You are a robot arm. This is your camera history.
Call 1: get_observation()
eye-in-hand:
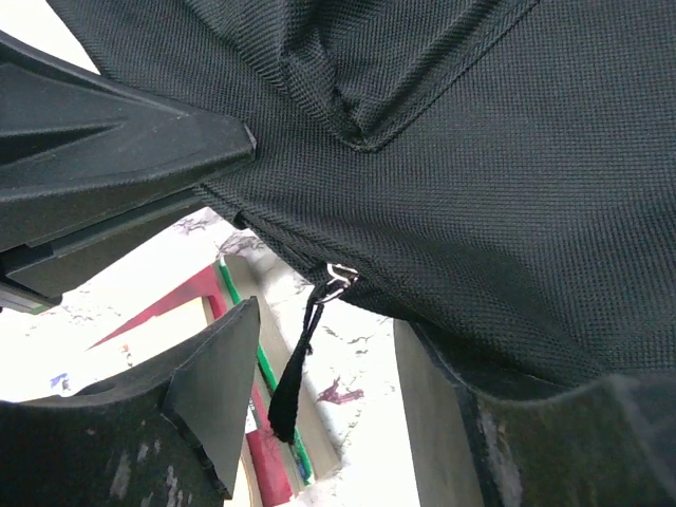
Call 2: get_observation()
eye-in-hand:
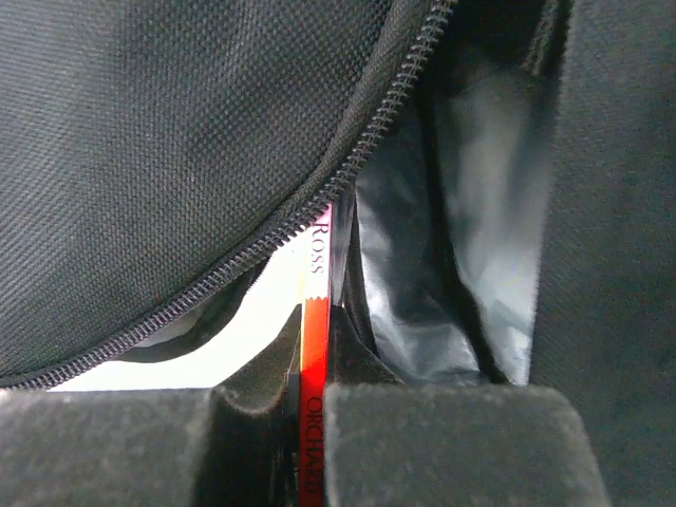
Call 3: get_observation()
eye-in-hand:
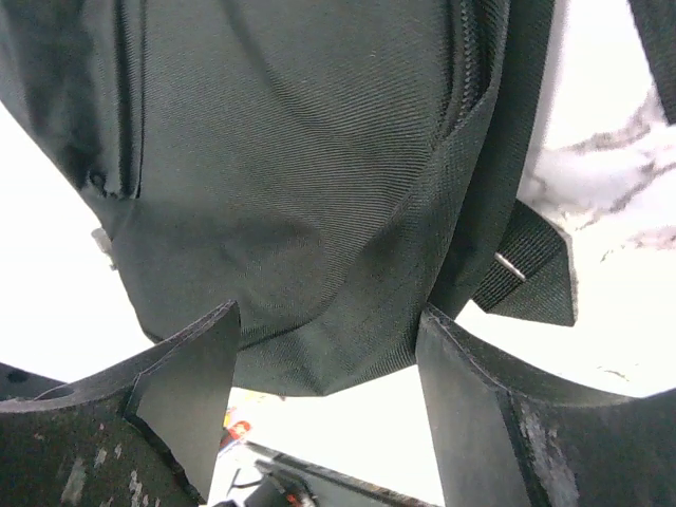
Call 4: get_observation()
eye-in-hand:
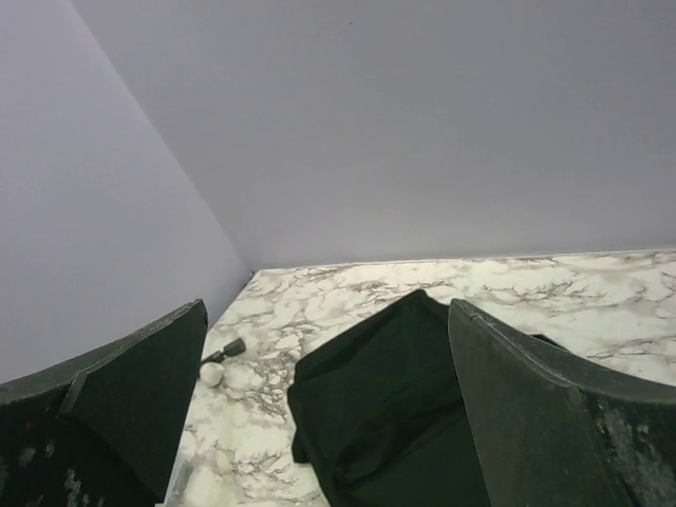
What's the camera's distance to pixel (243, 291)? ~112.0 centimeters
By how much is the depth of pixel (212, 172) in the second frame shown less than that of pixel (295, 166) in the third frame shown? 10.6 centimeters
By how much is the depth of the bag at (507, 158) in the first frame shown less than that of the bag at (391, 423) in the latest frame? 42.3 centimeters
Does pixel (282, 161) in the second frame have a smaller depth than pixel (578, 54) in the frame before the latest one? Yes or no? yes
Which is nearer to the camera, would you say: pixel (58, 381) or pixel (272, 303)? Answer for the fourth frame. pixel (58, 381)
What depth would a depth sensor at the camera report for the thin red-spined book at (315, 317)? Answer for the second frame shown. ~9.5 centimeters
